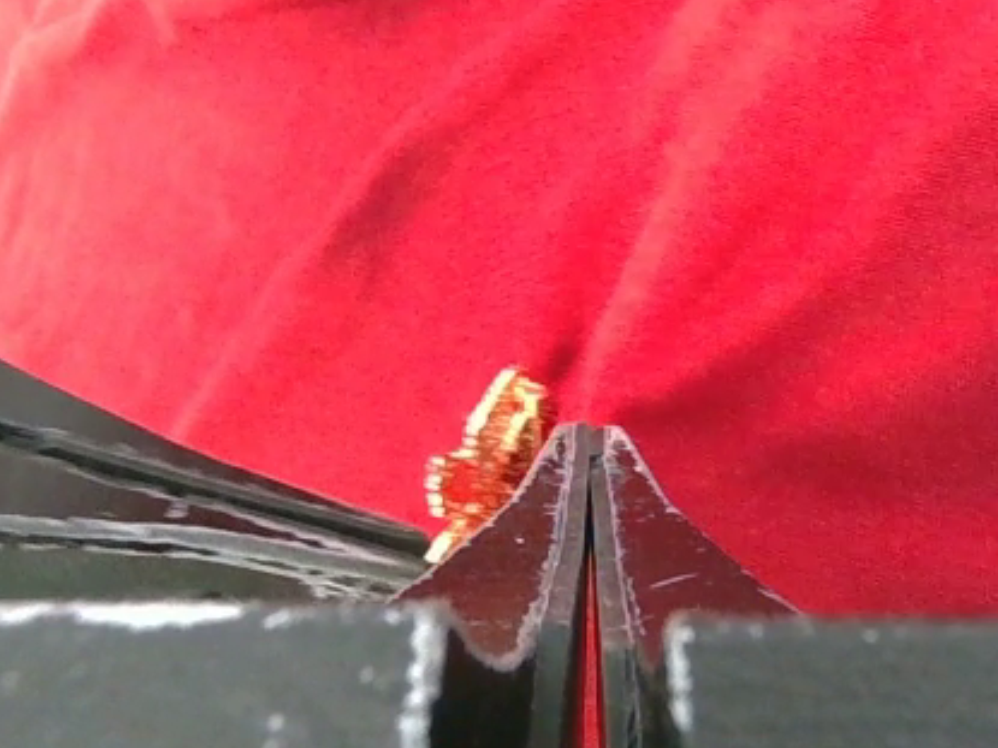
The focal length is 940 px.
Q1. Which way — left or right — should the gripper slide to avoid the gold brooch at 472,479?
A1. right

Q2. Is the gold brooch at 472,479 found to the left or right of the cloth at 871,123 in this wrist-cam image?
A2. left

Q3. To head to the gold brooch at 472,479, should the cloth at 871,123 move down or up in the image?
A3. down

